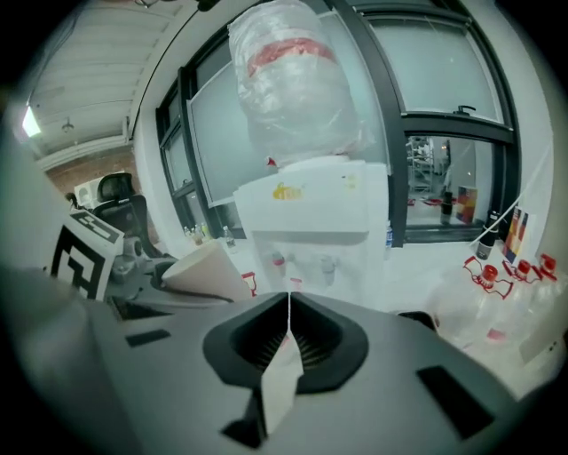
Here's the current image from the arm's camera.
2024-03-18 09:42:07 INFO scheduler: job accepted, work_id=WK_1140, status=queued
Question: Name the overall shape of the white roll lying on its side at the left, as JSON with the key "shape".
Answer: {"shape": "cylinder"}

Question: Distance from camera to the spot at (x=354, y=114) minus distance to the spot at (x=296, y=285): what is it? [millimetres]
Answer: My estimate is -141 mm.

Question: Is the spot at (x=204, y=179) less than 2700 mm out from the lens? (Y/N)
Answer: Y.

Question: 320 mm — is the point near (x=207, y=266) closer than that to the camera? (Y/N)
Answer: Y.

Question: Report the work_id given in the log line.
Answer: WK_1140

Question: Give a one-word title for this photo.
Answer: Office

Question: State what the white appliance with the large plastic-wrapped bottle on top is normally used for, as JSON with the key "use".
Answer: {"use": "dispensing drinking water"}

